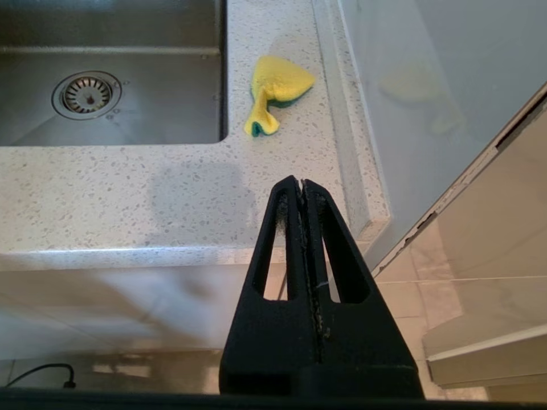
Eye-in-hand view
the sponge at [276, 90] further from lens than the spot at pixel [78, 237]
yes
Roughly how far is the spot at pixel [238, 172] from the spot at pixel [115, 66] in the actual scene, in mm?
Around 485 mm, point to point.
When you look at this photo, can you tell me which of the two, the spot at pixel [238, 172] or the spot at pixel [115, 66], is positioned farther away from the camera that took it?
The spot at pixel [115, 66] is farther.
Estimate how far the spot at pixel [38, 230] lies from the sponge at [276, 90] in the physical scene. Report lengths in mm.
That's roughly 236 mm.
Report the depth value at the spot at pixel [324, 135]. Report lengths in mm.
The spot at pixel [324, 135] sits about 351 mm away.
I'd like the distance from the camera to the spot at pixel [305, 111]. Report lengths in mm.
Its depth is about 364 mm.
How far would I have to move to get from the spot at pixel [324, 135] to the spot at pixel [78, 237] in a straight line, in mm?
231 mm or so.
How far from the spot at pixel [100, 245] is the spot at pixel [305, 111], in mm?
Best guess: 222 mm.
